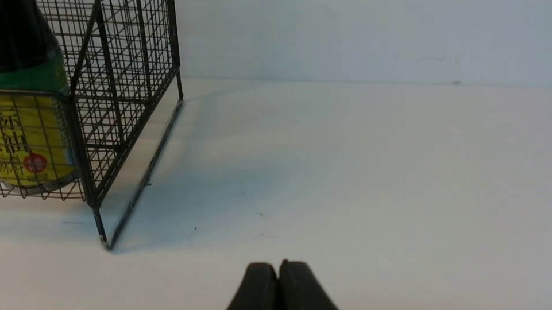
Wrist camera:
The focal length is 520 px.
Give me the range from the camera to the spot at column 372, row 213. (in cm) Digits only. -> 37.3
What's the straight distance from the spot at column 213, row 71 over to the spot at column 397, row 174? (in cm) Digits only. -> 24.9
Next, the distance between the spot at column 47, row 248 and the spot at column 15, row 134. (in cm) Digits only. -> 8.2
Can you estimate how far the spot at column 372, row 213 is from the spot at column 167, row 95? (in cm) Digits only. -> 26.3
